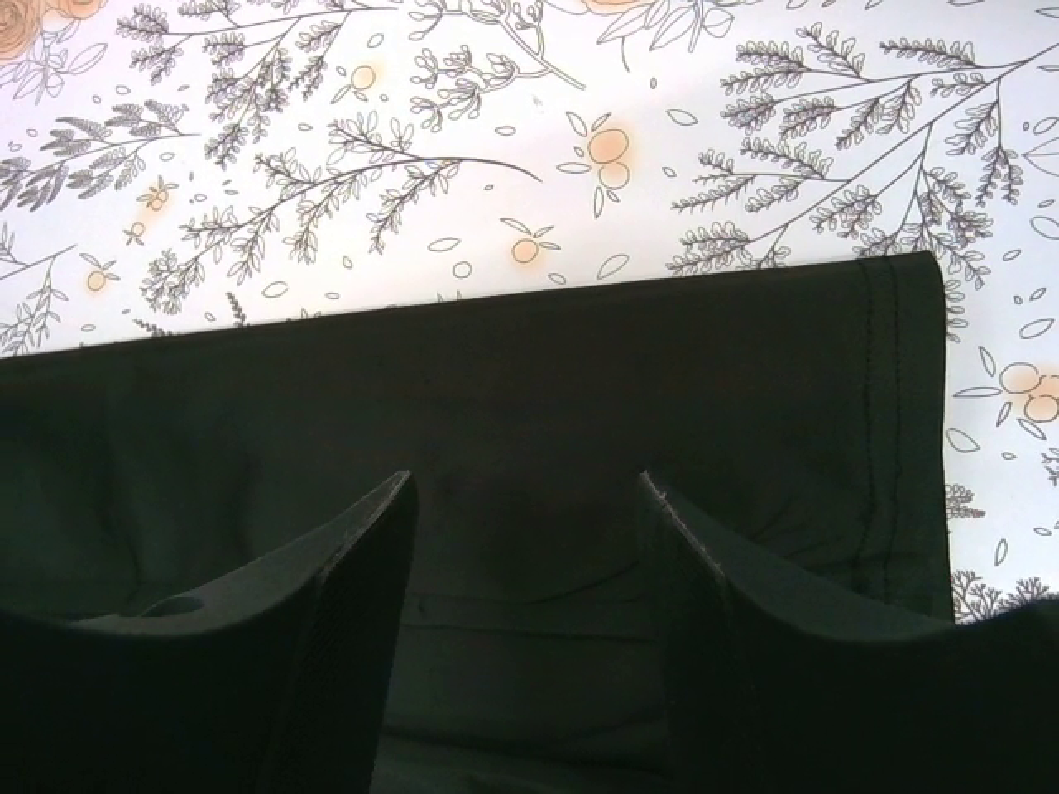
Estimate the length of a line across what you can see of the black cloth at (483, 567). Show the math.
True span ≈ 14.3 cm
Edge pixels: (457, 303), (502, 752)
Span in the image = sqrt((502 - 457)^2 + (752 - 303)^2) = 451 px
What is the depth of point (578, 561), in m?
0.198
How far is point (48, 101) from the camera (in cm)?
26.6
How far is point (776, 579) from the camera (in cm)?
8.7
